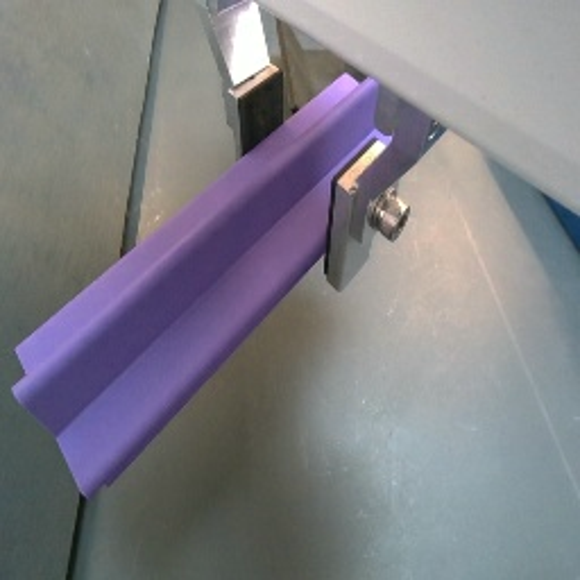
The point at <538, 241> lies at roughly 26.5cm from the camera.
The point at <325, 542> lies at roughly 16.7cm from the camera.
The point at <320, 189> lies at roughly 15.5cm from the camera.
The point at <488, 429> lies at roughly 19.6cm from the camera.
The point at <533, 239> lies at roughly 26.6cm from the camera.
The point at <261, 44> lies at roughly 14.2cm from the camera.
